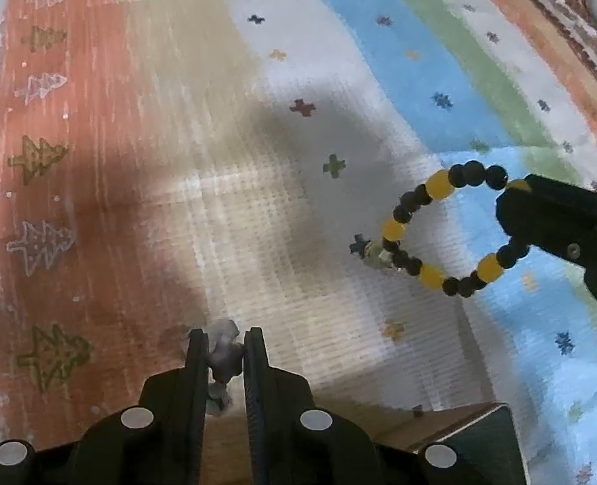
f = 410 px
Subtracting the depth of the spot at column 41, row 277 from that of the spot at column 408, row 389 gives 34 mm.
The spot at column 41, row 277 and the spot at column 431, row 418 are 226 mm apart.
Relative to the camera, the spot at column 425, row 159 is deeper than the spot at column 431, row 418 by 101 mm.
The camera sees the spot at column 571, row 261 at a depth of 110 mm.
The camera sees the spot at column 256, row 107 at a depth of 277 mm.
The distance from the camera to the spot at column 532, row 372 is 244 mm.
In the real scene, the spot at column 425, row 159 and the spot at column 408, row 389 are separated by 167 mm, point to point.
